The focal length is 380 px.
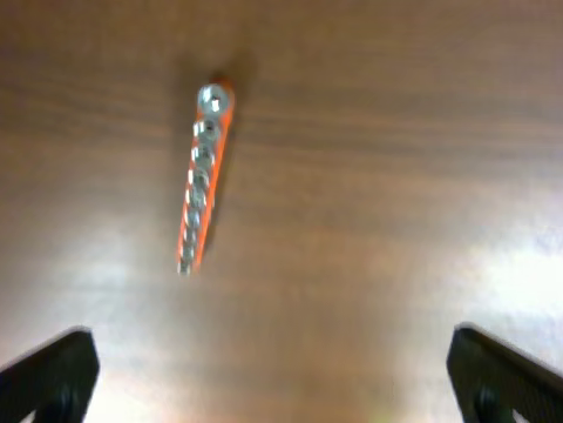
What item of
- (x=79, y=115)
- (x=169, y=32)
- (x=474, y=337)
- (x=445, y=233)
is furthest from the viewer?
(x=445, y=233)

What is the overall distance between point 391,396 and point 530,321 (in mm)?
121

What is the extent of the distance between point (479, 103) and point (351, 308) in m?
0.154

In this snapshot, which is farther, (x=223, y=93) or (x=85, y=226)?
(x=85, y=226)

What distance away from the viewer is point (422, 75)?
199mm

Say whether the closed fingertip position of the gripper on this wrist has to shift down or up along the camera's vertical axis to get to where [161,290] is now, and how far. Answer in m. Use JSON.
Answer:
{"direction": "down", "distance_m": 0.023}

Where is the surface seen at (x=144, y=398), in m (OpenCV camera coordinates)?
(-0.119, 0.162, 0.326)

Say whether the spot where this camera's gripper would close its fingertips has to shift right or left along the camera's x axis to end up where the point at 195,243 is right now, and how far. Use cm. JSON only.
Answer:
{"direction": "left", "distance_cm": 5.4}

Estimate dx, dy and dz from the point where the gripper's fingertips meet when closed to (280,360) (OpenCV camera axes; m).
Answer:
(0.002, 0.082, 0.203)

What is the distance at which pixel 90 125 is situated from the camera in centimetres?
21.8

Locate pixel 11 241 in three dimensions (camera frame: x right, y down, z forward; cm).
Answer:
(-18.6, 2.1, 25.7)

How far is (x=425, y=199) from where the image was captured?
23.0 centimetres

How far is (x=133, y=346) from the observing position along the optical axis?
0.297 metres

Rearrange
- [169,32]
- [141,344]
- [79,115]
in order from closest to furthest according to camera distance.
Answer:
[169,32] < [79,115] < [141,344]

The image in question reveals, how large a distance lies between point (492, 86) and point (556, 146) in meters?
0.054

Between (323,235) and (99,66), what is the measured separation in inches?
6.36

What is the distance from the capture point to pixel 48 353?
0.077 metres

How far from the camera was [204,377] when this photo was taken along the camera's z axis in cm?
31.0

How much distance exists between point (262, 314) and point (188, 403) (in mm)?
123

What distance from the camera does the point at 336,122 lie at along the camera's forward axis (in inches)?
8.33

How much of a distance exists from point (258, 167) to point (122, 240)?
0.350ft

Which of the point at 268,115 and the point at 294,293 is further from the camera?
the point at 294,293

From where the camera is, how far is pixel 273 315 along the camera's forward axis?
27.7 centimetres

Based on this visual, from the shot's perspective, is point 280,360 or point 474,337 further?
point 280,360

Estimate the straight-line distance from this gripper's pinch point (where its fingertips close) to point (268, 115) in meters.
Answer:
0.145

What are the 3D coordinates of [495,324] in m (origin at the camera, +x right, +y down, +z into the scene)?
(0.154, 0.081, 0.273)

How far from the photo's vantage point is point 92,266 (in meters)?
0.263
